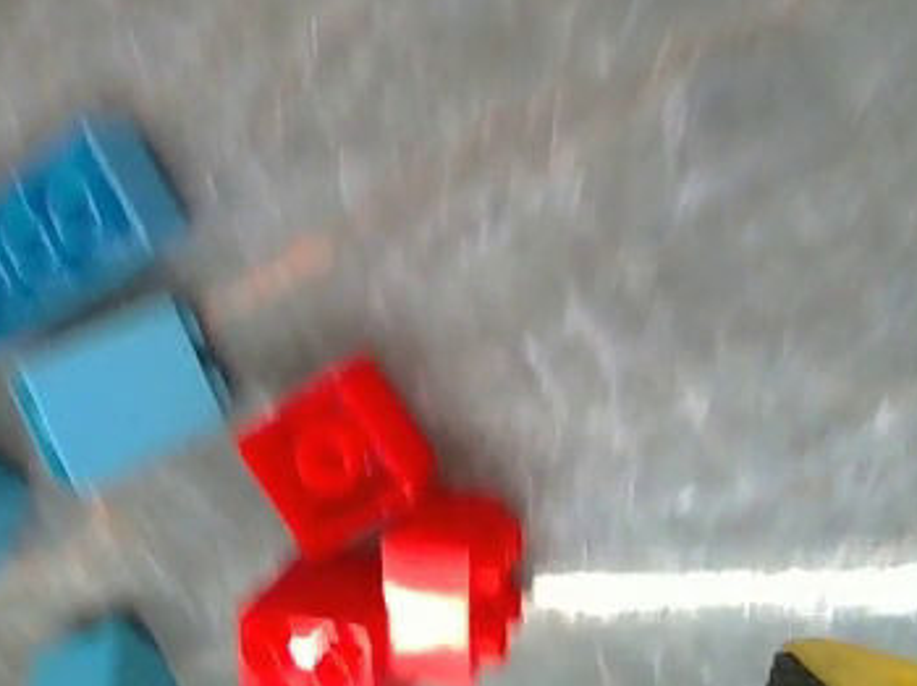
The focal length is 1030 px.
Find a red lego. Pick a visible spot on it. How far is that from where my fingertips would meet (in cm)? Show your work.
Where the fingertips would meet: pixel (337, 685), depth ≈ 9.3 cm
Red lego: pixel (341, 459), depth ≈ 22.5 cm
Forward = object depth − fingertip depth = 22.5 − 9.3 = 13.2 cm
Right of the fingertips ≈ 0.2 cm
Down from the fingertips ≈ 0.0 cm
Straight-line distance = √(forward² + right² + down²) = √(13.2² + 0.2² + 0.0²) = 13.2 cm
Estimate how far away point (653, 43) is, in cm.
20.5
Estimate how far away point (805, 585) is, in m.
0.214
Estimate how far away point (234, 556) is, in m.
0.265
